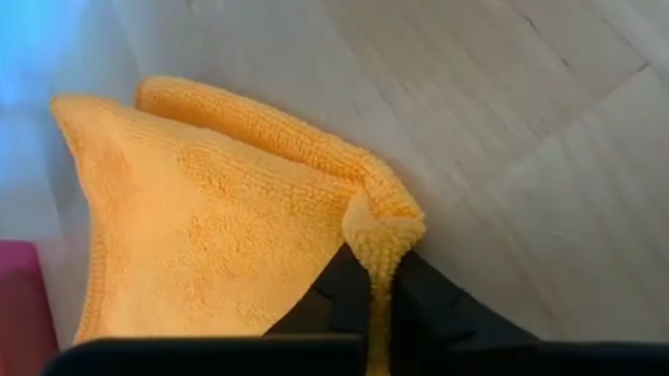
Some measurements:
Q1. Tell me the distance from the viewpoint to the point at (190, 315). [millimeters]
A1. about 149 mm

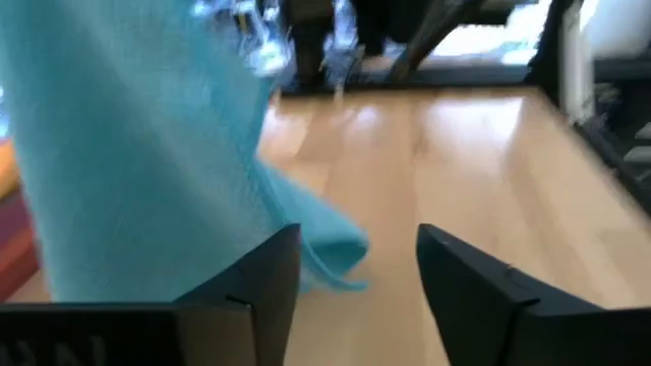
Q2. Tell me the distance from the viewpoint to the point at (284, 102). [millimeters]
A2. about 582 mm

